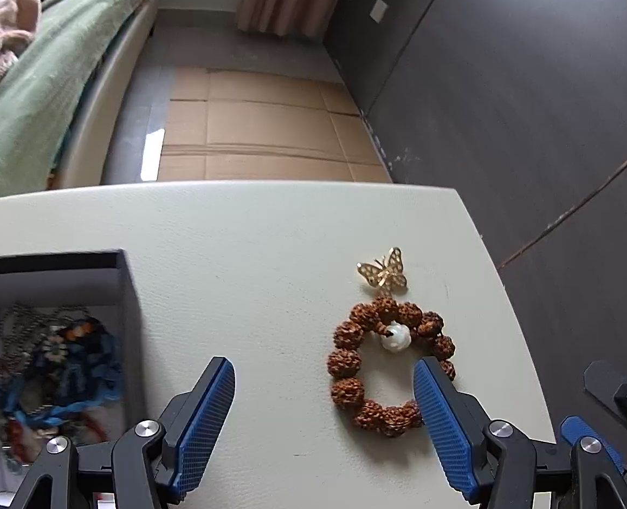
I want to know how far point x=269, y=415 is from point x=144, y=434.
[A] 63 millimetres
[B] 198 millimetres
[C] 352 millimetres
[D] 111 millimetres

D

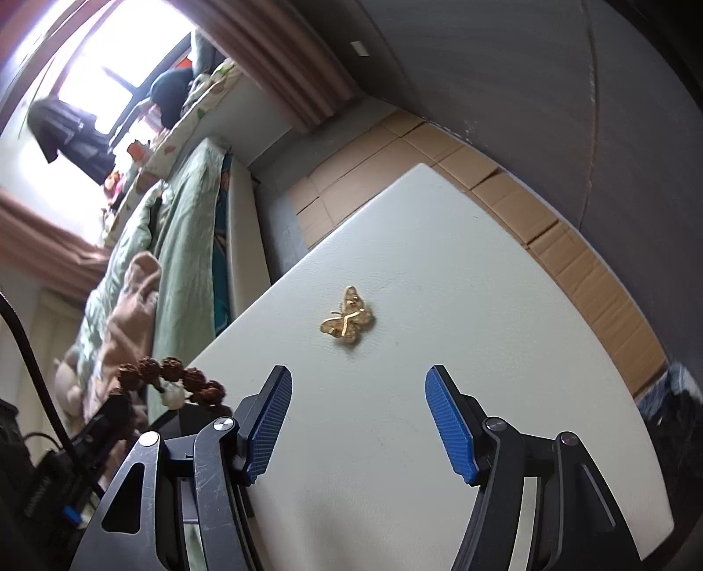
I want to know how far point x=563, y=317 is from point x=370, y=228.
[A] 83 millimetres
[B] 163 millimetres

B

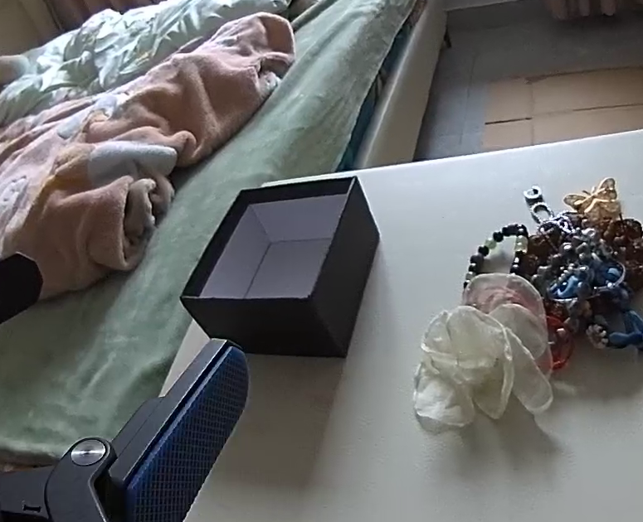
I want to know how far point x=186, y=176 is from point x=143, y=81.
[A] 210 millimetres
[B] 81 millimetres
[C] 338 millimetres
[D] 130 millimetres

A

